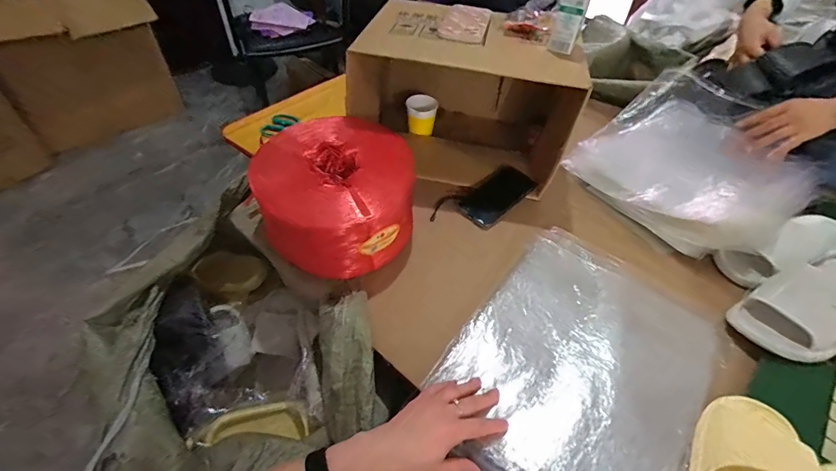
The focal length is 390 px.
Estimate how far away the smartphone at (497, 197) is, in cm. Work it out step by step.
Edge pixels: (468, 219), (521, 172)
True span across the line of sight ≈ 14.2 cm
Span in the image = √((521 − 468)² + (219 − 172)²) = 71 px
Distance = focal length × true span / span in the image = 390 × 14.2 / 71 = 78.0 cm
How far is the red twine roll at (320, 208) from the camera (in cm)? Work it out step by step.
Edge pixels: (247, 176), (415, 176)
True span across the line of sight ≈ 28.6 cm
Span in the image = 415 − 247 = 168 px
Distance = focal length × true span / span in the image = 390 × 28.6 / 168 = 66.4 cm
